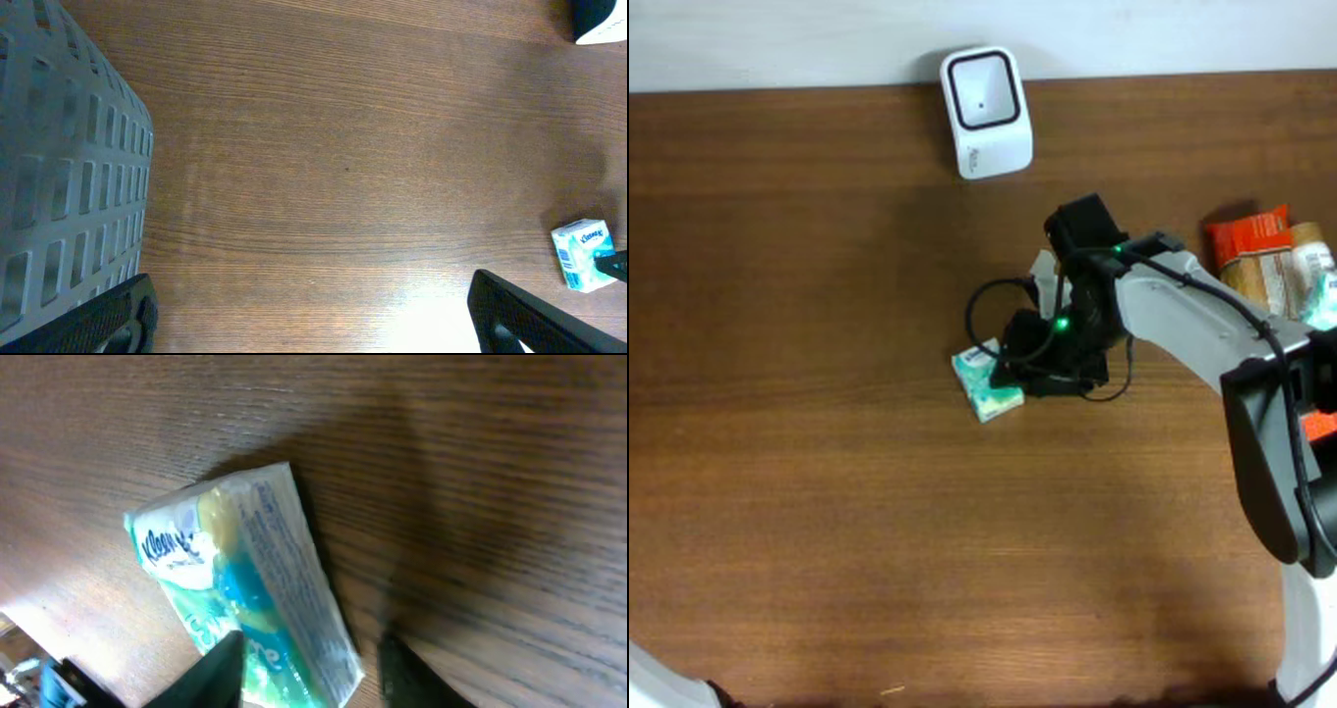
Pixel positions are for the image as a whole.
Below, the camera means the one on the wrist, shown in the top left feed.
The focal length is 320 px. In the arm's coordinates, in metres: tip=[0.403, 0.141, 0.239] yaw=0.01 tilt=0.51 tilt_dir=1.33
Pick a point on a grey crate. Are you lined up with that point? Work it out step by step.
Grey crate: pixel (59, 197)
Spot straight below the gripper: (281, 217)
Error right in the picture ≈ -0.105 m
Error up in the picture ≈ 0.026 m
Picture right, in the arm's axes = (cos(yaw), sin(yaw)) = (cos(0.01), sin(0.01)) = (1.000, 0.010)
Picture up, in the arm's axes = (-sin(yaw), cos(yaw)) = (-0.010, 1.000)
Move = error right × picture right + error up × picture up = -0.105 × (1.000, 0.010) + 0.026 × (-0.010, 1.000) = (-0.105, 0.025) m
Target = tip + move = (0.403, 0.141) + (-0.105, 0.025) = (0.298, 0.166) m
Length of the move = √((-0.105)² + 0.025²) = 0.108 m
Lined up (within 0.02 m)? 0.108 ≥ 0.02, so no
